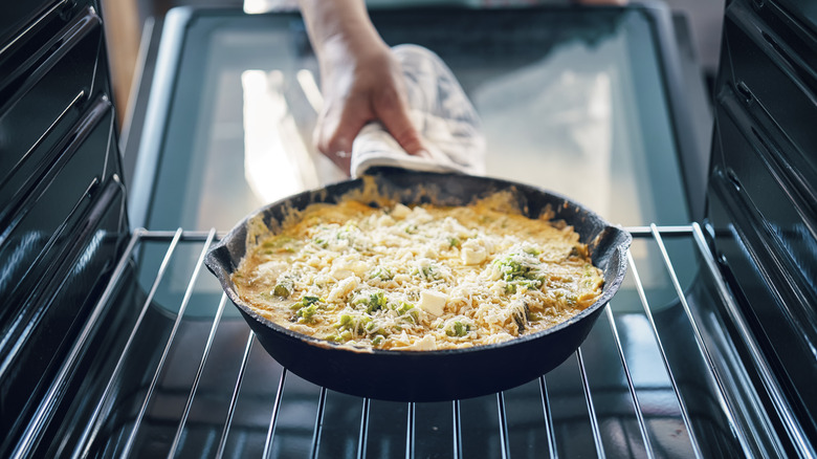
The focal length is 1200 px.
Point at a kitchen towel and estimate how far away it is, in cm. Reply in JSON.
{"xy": [429, 121], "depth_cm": 104.0}
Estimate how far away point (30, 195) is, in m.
0.732
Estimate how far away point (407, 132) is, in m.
0.991
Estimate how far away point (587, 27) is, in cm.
115.9
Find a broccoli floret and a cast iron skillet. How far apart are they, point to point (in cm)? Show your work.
Broccoli floret: at (521, 269), depth ≈ 82.3 cm
Cast iron skillet: at (428, 364), depth ≈ 69.5 cm
Gap in the image plane ≈ 8.3 cm
Depth gap = 82.3 − 69.5 = 12.8 cm
Total distance = √(gap in the image plane² + depth gap²) = √(8.3² + 12.8²) = 15.3 cm
